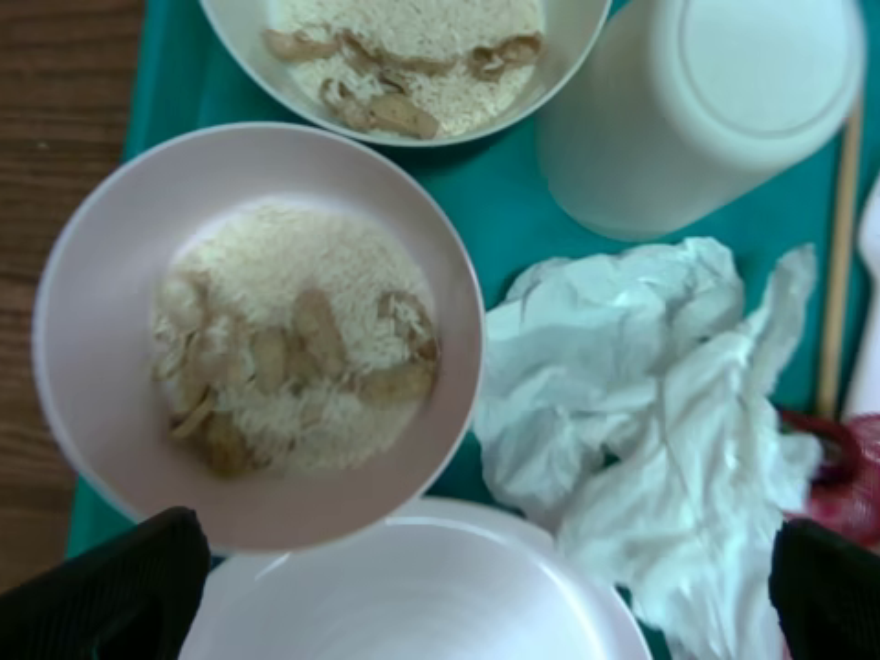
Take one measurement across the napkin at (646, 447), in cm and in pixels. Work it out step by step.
Actual span: about 13.0 cm
Edge pixels: (646, 246), (646, 622)
Apparent span = 622 - 246 = 376 px
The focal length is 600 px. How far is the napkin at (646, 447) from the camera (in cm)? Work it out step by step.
Distance = focal length * actual span / apparent span = 600 * 13.0 / 376 = 20.7 cm
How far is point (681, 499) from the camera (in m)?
0.182
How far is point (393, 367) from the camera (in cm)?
19.9
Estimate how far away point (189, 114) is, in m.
0.196
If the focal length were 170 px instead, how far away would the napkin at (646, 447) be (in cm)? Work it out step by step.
Distance = focal length * actual span / apparent span = 170 * 13.0 / 376 = 5.9 cm
